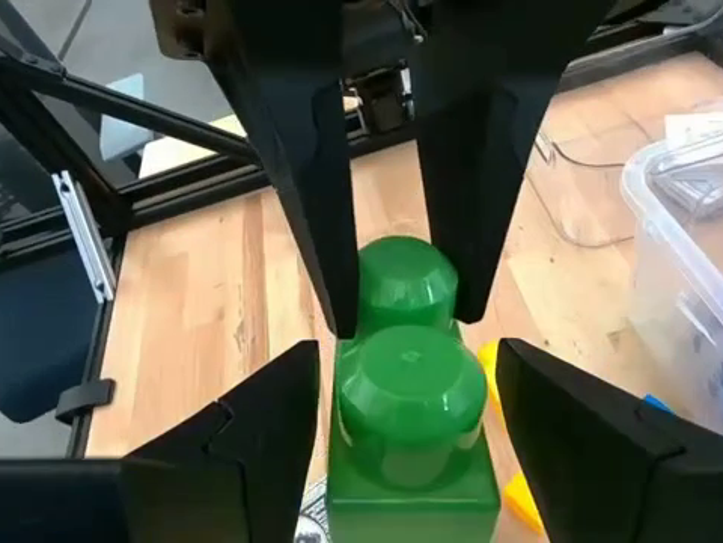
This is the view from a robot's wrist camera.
Compared with the spot at column 445, row 68, is the spot at column 41, row 133 farther from the camera? -> Yep
Compared with the spot at column 683, row 181, is the spot at column 695, row 430 farther from the camera? -> Nope
Compared with the spot at column 643, row 116, is the spot at column 568, row 346 farther from the camera? -> Nope
